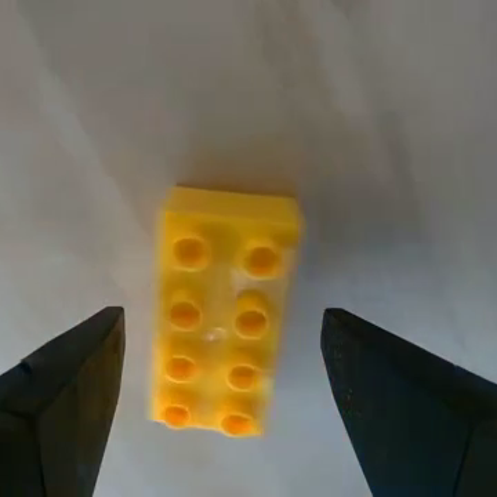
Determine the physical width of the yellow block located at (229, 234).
My estimate is 29 millimeters.

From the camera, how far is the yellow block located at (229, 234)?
That's 100 millimeters.

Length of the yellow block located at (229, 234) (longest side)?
I'd put the yellow block located at (229, 234) at 63 millimeters.

